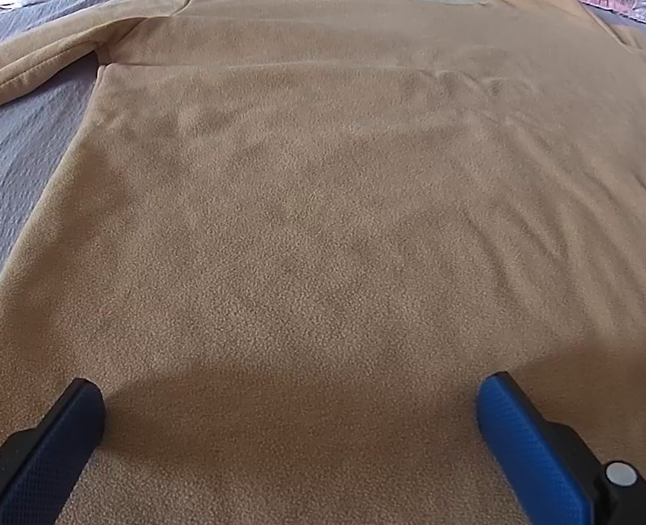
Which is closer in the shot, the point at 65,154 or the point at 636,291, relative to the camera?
the point at 636,291

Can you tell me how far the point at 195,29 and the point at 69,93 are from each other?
83mm

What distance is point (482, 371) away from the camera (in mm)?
119

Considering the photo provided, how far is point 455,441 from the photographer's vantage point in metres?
0.107

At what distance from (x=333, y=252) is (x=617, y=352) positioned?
101 millimetres

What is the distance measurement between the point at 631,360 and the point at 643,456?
33 mm

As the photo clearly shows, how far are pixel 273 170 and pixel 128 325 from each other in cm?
8.0

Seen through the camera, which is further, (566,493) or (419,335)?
(419,335)

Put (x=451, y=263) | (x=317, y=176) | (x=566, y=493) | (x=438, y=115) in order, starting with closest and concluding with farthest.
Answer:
(x=566, y=493) < (x=451, y=263) < (x=317, y=176) < (x=438, y=115)

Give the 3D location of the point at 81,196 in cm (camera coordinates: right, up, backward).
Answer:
(-8.9, 2.4, -14.9)

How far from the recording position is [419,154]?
0.178m

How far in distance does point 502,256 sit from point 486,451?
68 mm

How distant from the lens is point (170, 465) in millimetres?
99

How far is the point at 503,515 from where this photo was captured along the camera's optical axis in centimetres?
9.3

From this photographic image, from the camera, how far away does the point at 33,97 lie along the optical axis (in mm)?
214

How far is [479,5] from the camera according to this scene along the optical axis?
320mm

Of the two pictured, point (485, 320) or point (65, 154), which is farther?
point (65, 154)

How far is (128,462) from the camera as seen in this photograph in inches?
3.85

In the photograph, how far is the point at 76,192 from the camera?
150mm

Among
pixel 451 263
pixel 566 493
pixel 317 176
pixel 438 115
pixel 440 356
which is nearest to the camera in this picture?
pixel 566 493

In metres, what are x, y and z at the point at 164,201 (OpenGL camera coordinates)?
(-0.057, 0.022, -0.155)

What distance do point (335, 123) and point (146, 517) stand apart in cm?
16.4

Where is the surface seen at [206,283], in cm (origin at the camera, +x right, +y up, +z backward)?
(-3.5, -0.6, -13.4)
